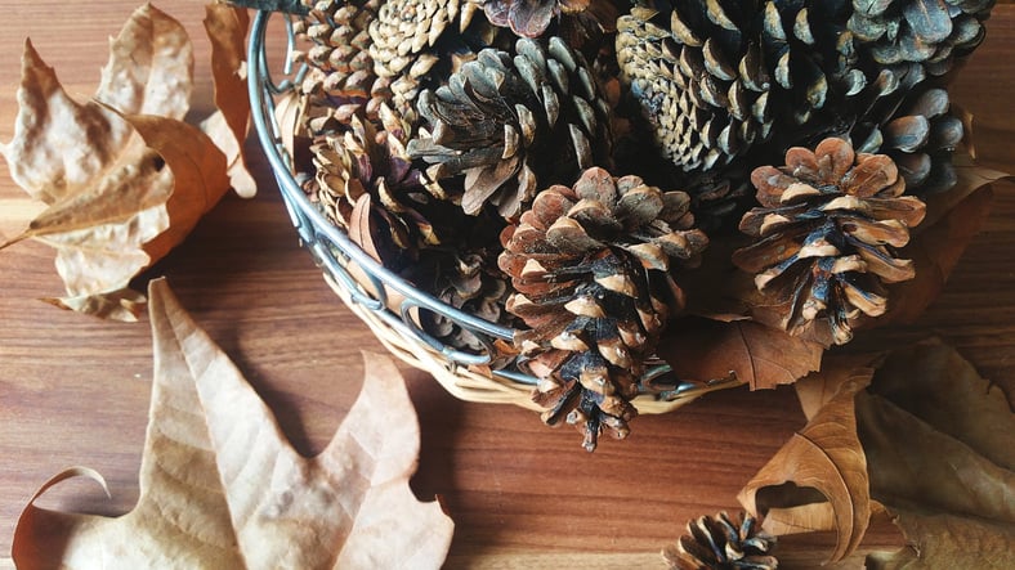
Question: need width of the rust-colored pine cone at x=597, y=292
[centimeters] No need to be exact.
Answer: 6cm.

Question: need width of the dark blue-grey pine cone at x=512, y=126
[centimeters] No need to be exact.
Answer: 6cm.

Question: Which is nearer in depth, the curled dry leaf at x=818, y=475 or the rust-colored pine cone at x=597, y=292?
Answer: The rust-colored pine cone.

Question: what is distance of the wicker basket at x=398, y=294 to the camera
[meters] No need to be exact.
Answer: 0.47m.

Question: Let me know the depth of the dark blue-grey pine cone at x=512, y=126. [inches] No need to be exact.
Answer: 17in.

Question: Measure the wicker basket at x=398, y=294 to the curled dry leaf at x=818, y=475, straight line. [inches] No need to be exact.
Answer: 6in.

